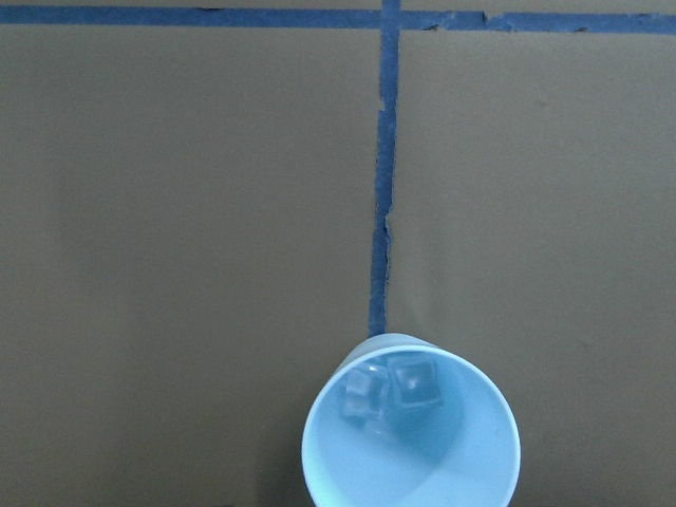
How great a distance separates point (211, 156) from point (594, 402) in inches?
9.33

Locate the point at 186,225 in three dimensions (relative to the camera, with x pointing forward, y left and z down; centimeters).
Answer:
(26.0, 8.1, -1.4)

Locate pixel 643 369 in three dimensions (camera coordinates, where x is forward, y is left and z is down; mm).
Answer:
(251, -157, 60)

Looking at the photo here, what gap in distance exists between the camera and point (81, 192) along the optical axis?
0.262 meters

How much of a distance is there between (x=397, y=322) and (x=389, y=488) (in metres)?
0.079

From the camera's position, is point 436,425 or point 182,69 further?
point 182,69

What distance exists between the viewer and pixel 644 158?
0.817 feet

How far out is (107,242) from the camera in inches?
10.30

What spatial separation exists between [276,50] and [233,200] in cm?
8.2

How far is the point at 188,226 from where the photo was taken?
10.23 inches

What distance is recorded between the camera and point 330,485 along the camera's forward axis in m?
0.194

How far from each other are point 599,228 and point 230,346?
0.661ft

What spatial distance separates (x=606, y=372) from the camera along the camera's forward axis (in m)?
0.251

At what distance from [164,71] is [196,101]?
24mm

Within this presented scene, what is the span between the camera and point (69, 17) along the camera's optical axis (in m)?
0.261

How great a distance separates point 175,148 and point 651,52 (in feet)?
0.822

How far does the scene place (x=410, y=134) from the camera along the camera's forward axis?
0.254m

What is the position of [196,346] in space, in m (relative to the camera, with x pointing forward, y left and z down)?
(0.260, 0.076, 0.051)

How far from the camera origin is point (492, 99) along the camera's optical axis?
0.252 meters

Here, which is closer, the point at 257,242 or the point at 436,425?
the point at 436,425
